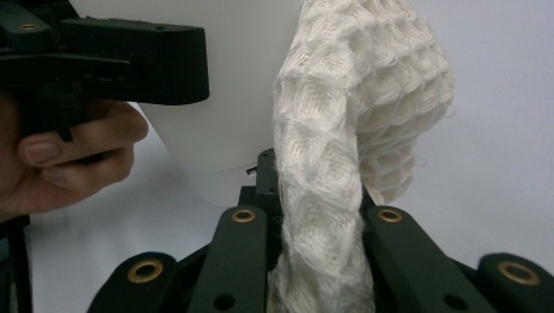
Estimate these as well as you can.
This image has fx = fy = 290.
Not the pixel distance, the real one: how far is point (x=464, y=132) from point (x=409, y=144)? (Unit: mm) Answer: Roughly 106 millimetres.
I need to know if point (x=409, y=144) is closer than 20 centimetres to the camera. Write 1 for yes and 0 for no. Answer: 1
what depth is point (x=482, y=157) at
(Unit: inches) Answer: Roughly 6.8 inches.
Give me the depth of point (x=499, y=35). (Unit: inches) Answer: Roughly 10.0 inches.
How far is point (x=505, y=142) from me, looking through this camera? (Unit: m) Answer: Roughly 0.176 metres.
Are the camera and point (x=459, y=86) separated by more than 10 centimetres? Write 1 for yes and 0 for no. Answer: 1
